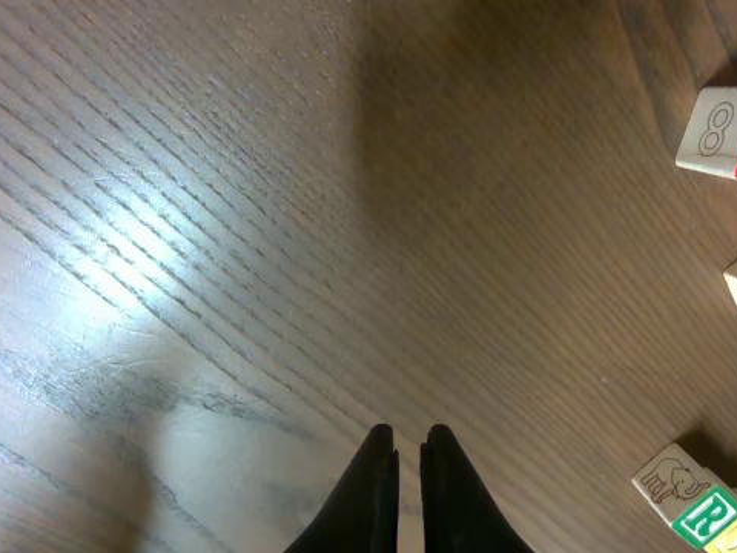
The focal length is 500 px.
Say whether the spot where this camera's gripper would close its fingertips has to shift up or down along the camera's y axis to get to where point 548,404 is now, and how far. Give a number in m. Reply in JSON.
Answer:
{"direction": "down", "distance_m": 0.025}

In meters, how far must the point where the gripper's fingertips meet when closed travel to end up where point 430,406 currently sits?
0.124

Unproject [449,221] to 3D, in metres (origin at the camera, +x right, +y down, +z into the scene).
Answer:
(0.031, -0.021, 0.186)

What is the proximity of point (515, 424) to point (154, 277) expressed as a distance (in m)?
0.164

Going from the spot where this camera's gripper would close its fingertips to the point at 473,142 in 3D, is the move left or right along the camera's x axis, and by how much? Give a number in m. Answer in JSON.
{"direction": "right", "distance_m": 0.032}

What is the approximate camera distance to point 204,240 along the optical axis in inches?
6.99

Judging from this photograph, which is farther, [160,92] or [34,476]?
[34,476]

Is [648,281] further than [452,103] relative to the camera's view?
Yes

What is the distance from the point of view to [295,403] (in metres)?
0.206

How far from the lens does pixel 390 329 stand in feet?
0.653

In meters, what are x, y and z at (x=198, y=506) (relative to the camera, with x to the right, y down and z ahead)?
(-0.072, 0.098, 0.218)

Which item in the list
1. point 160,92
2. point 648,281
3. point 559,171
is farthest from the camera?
point 648,281

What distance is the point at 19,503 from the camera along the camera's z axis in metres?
0.207

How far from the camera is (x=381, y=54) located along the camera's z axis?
0.535 feet

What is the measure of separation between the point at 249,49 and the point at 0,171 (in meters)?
0.086

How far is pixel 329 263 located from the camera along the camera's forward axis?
18.6cm

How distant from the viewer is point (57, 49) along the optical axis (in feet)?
0.501

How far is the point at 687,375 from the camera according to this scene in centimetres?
22.8

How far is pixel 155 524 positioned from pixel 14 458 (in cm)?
6.1

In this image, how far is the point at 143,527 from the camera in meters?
0.219

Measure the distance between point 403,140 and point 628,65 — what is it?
3.44 inches

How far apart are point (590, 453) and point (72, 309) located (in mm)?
233

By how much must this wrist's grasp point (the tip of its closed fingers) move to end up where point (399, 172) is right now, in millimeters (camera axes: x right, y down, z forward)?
(5, -71, 83)

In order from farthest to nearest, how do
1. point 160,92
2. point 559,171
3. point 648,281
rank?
point 648,281 > point 559,171 > point 160,92

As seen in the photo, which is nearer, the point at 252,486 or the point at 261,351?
the point at 261,351

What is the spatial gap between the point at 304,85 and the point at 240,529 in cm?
18.9

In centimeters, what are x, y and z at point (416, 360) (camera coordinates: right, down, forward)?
(2.0, 3.5, 20.6)
